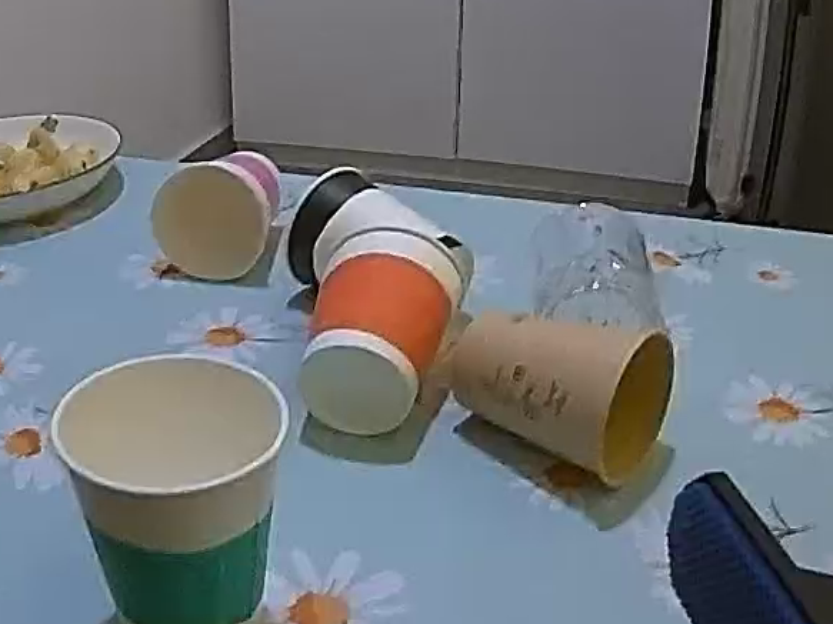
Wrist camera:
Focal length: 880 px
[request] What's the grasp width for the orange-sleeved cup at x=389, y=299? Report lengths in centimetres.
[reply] 6.2
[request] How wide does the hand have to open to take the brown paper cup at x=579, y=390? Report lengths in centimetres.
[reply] 5.7
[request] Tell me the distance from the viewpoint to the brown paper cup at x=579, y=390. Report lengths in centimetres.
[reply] 34.6
